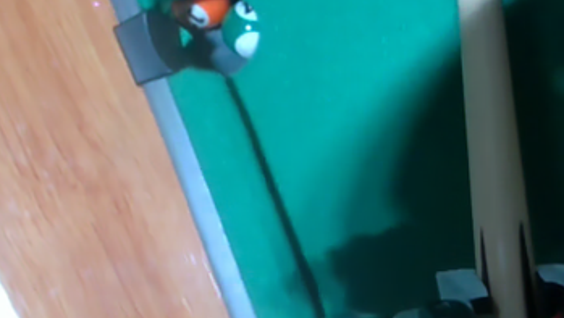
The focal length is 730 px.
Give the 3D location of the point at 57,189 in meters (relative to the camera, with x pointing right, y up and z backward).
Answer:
(-0.100, -0.013, -0.347)

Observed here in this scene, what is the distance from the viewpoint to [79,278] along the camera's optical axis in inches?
13.58

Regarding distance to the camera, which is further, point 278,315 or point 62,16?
point 62,16

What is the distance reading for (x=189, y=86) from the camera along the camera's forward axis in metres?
0.269

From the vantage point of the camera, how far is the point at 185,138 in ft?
0.880

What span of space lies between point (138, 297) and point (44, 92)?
102mm

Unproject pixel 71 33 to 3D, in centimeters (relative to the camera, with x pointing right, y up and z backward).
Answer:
(-9.5, 5.8, -34.8)

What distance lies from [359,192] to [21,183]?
0.162 meters

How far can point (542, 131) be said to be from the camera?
270mm

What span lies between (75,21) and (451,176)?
18.8 cm

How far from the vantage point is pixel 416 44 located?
10.87 inches

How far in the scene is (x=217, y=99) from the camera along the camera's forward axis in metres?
0.270

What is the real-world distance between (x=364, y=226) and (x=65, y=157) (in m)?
0.149

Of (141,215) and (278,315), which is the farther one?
(141,215)

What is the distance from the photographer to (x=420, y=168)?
27.4cm

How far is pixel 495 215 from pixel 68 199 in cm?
22.5

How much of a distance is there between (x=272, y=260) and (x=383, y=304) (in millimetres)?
46

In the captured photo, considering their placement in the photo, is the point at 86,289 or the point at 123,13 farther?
the point at 86,289

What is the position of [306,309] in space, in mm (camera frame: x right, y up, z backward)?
(9, -54, -266)

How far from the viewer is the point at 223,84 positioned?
271 mm

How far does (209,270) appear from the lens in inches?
13.34
